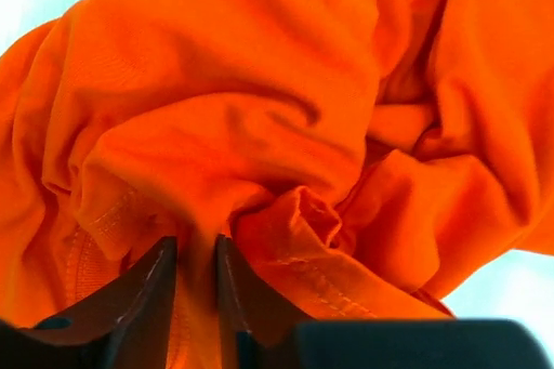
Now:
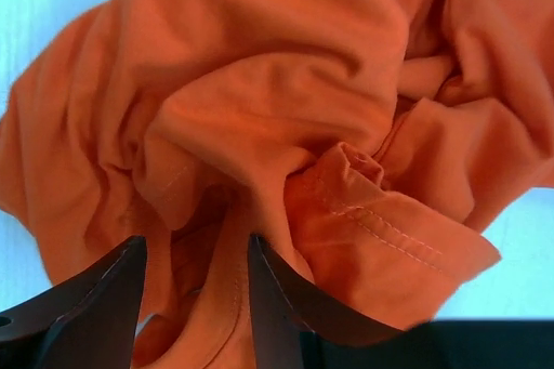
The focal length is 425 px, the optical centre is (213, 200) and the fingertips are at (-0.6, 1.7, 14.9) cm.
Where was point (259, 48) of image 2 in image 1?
[215, 85]
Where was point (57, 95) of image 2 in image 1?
[5, 107]
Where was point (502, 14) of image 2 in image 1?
[489, 69]
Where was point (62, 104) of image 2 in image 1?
[9, 117]
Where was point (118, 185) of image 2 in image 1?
[64, 205]
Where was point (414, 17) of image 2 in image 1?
[401, 60]
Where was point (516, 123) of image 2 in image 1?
[494, 185]
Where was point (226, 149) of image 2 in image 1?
[169, 185]
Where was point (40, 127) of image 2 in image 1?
out of view
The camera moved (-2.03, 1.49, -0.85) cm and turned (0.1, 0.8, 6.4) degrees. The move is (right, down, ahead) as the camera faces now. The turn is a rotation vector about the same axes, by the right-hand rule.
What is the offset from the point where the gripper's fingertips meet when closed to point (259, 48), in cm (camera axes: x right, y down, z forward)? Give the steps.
Same point in image 1: (215, 85)
Lens distortion: small
With the camera's turn undone = (215, 85) rotated by (-0.1, -0.8, -6.4) degrees = (196, 87)
Parallax in x = 196 - 259 = -63 px
Pixels from centre = 196 - 213 = -17 px
Depth = (focal length × move right - pixels from centre × move ahead) / parallax = (425 × (-2.03) - (-17) × (-0.85)) / (-63) = (-862.75 - 14.45) / (-63) = -877.2 / (-63) = 13.9 cm
Right of the camera = (x - centre x) × depth / focal length = (259 - 213) × 13.9 / 425 = 1.5 cm
Down from the camera = (y - centre y) × depth / focal length = (48 - 200) × 13.9 / 425 = -5.0 cm
Offset = (right, down, depth) - fingertips = (1.5, -5.0, 13.9) - (-0.6, 1.7, 14.9) = (2.1, -6.7, -1.0) cm
Is that point where the fingertips would close? no
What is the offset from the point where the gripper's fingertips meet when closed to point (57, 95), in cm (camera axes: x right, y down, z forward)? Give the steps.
Same point in image 1: (5, 107)
Lens distortion: small
With the camera's turn undone = (5, 107) rotated by (-0.1, -0.8, -6.4) degrees = (-11, 131)
Parallax in x = -11 - 57 = -68 px
Pixels from centre = -11 - 213 = -224 px
Depth = (focal length × move right - pixels from centre × move ahead) / parallax = (425 × (-2.03) - (-224) × (-0.85)) / (-68) = (-862.75 - 190.4) / (-68) = -1053.15 / (-68) = 15.5 cm
Right of the camera = (x - centre x) × depth / focal length = (57 - 213) × 15.5 / 425 = -5.7 cm
Down from the camera = (y - centre y) × depth / focal length = (95 - 200) × 15.5 / 425 = -3.8 cm
Offset = (right, down, depth) - fingertips = (-5.7, -3.8, 15.5) - (-0.6, 1.7, 14.9) = (-5.1, -5.5, 0.6) cm
Is that point where the fingertips would close? no
